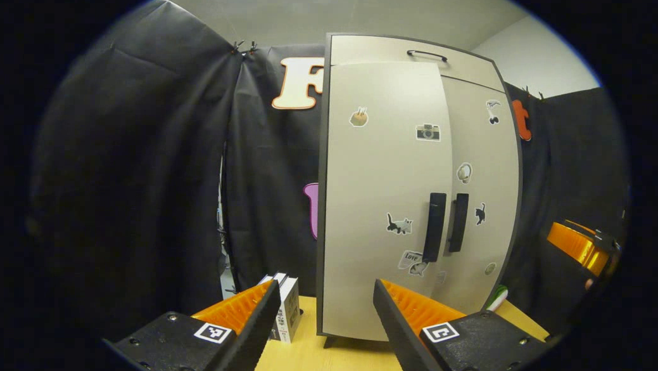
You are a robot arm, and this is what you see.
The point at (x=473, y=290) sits 35.5cm from the camera.
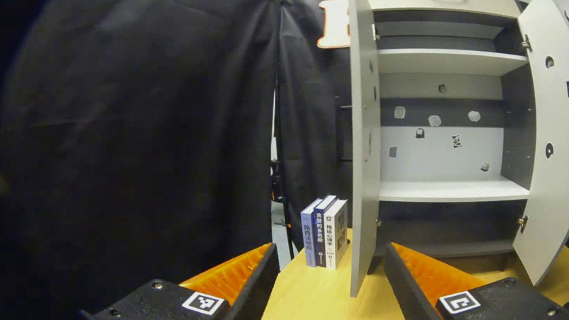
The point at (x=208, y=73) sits 65.3cm from the camera.
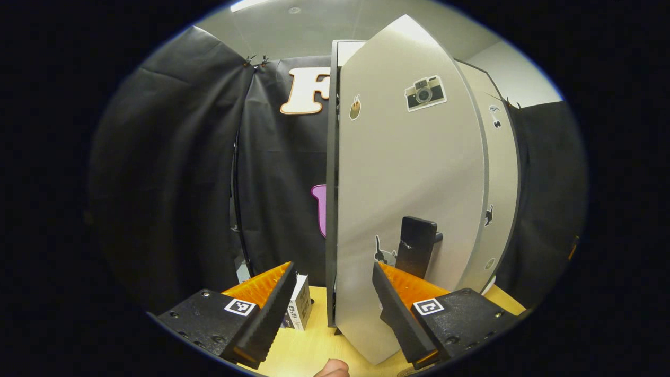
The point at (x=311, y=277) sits 71.4cm from the camera.
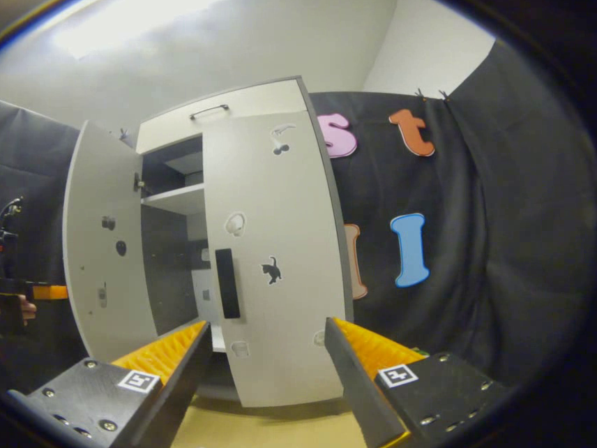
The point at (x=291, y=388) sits 38.1cm from the camera.
